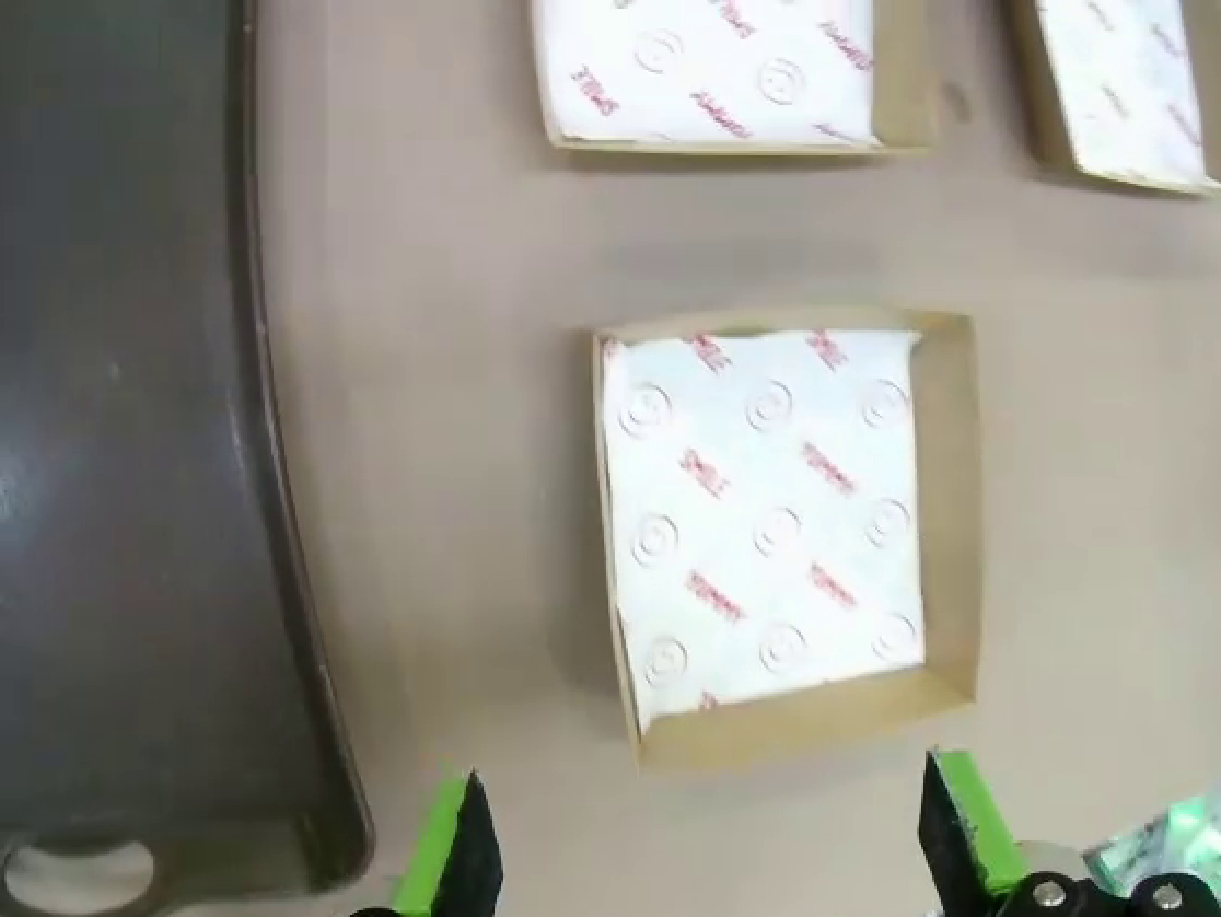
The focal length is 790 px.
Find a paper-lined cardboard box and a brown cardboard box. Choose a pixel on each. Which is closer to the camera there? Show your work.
Paper-lined cardboard box: pixel (642, 66), depth ≈ 23.6 cm
Brown cardboard box: pixel (801, 721), depth ≈ 28.2 cm
Comparison: 23.6 < 28.2
Answer: paper-lined cardboard box
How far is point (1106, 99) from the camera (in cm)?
28.1
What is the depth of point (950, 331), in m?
0.267
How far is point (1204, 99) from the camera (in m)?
0.300
